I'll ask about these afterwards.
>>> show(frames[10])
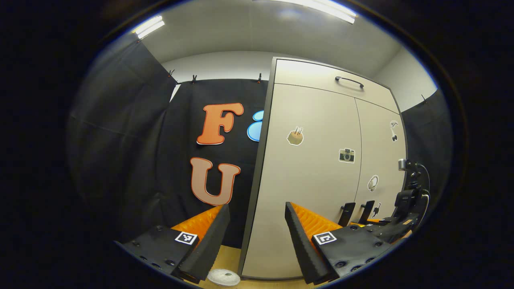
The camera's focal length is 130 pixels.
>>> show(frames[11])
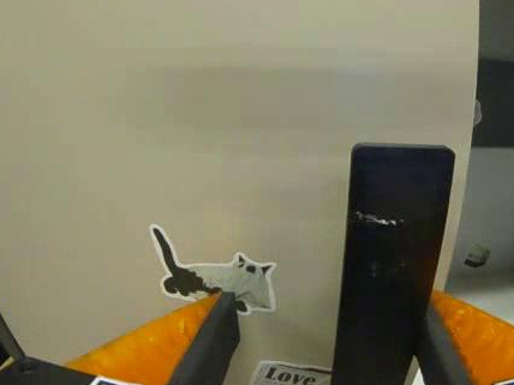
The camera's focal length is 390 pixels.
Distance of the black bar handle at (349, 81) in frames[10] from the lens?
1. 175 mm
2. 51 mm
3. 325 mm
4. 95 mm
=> 3.
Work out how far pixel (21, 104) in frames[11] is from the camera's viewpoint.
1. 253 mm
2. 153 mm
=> 2.
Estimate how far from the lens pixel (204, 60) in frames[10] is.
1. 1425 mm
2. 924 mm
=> 1.
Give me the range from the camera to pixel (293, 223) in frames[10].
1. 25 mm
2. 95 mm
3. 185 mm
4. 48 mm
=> 2.
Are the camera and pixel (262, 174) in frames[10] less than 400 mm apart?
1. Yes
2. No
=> 1.
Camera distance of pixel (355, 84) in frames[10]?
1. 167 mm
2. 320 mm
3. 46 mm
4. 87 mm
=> 2.
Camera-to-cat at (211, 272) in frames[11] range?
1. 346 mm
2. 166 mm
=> 2.
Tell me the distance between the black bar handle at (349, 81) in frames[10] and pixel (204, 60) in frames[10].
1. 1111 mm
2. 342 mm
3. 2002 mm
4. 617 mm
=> 3.
